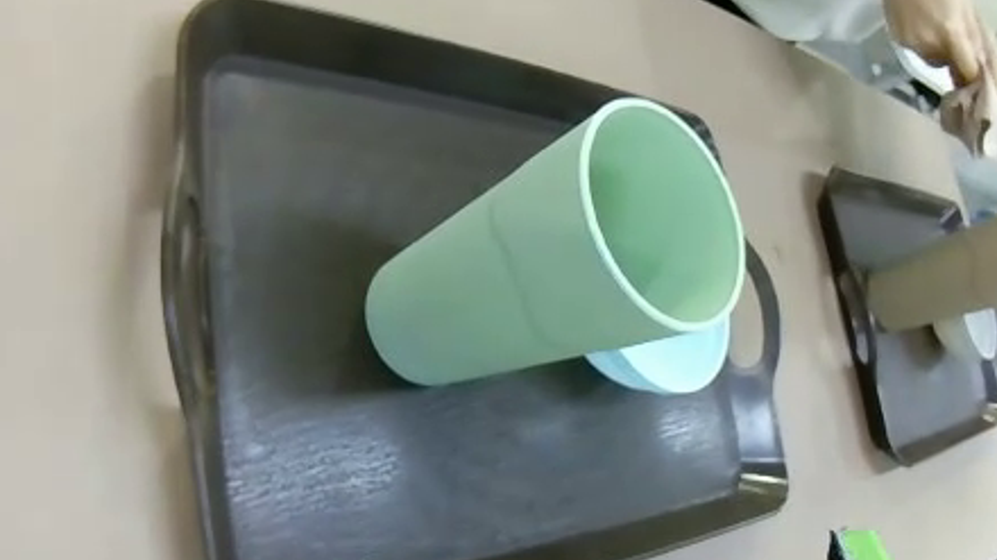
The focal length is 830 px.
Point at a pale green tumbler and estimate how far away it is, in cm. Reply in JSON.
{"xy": [637, 184], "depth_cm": 33.0}
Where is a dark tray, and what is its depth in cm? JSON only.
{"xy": [336, 134], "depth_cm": 39.0}
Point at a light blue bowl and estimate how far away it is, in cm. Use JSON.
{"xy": [674, 366], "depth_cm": 43.0}
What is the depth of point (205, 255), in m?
0.33
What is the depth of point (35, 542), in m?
0.25
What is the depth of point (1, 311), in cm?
26.0
